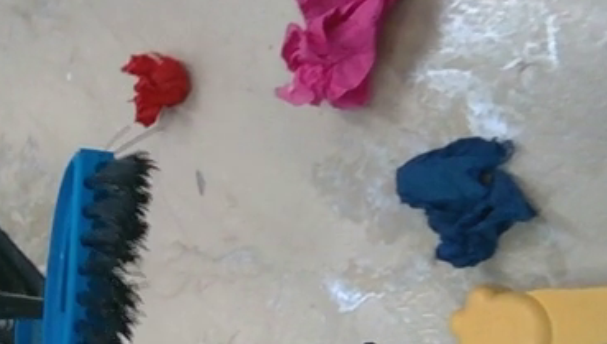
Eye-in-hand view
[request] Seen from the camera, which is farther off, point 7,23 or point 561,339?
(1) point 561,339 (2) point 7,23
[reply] 2
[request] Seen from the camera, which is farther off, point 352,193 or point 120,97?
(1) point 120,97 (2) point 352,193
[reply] 1
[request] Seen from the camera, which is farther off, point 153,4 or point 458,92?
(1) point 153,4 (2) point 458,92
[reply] 1
